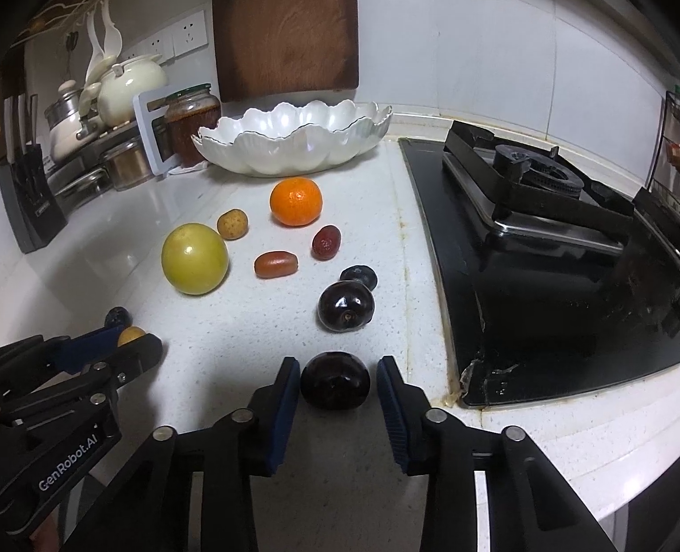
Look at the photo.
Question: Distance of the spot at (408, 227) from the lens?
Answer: 9 inches

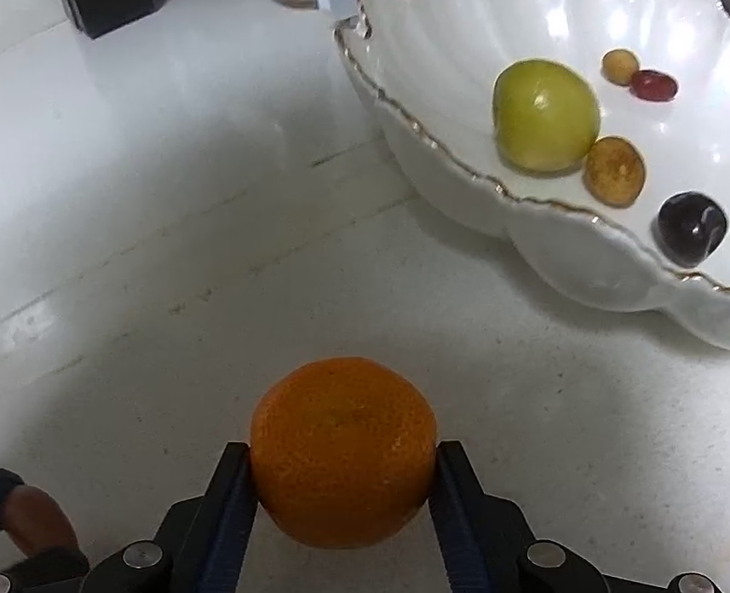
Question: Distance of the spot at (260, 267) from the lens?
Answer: 8 inches

